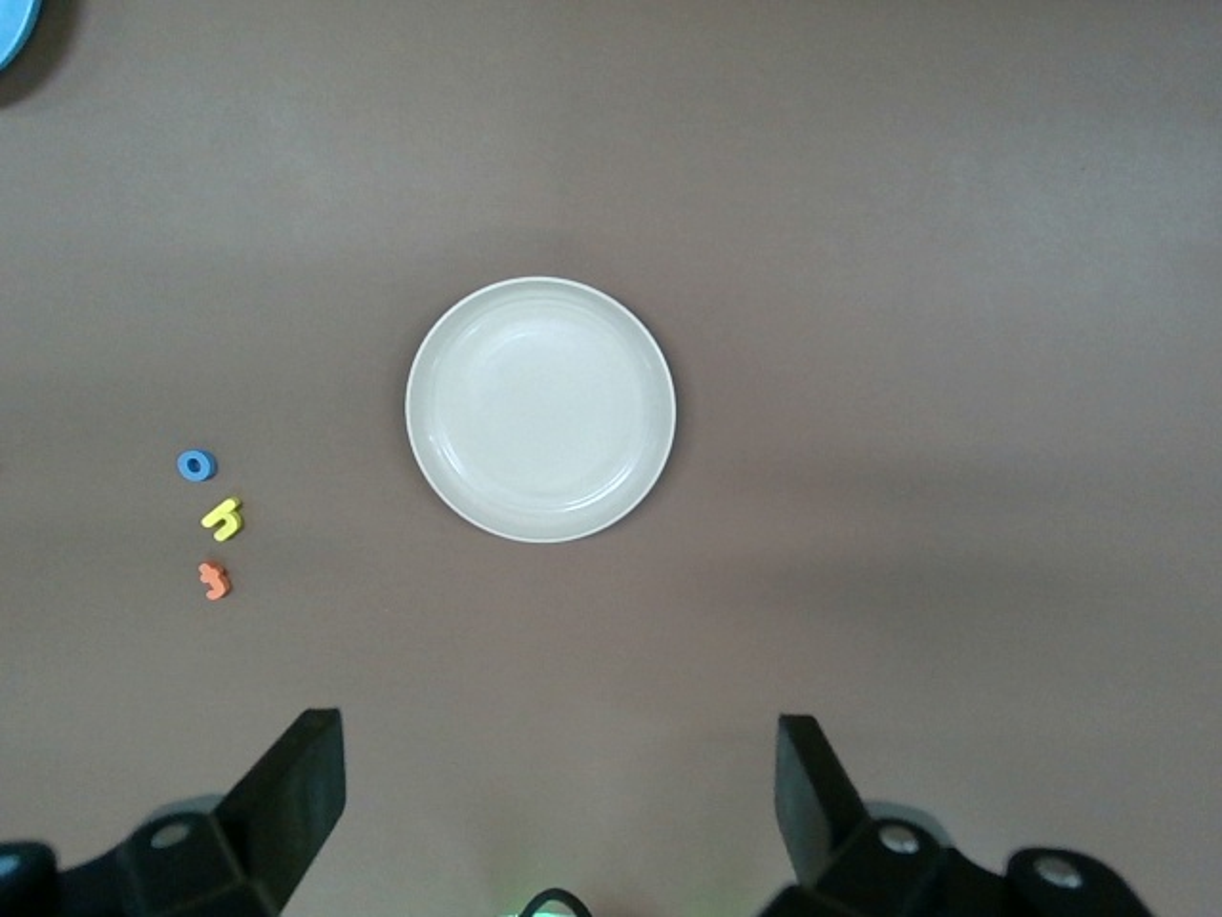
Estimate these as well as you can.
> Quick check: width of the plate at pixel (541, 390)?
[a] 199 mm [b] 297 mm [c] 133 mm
[a] 199 mm
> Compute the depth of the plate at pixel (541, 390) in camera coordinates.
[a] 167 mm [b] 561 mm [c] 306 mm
[b] 561 mm
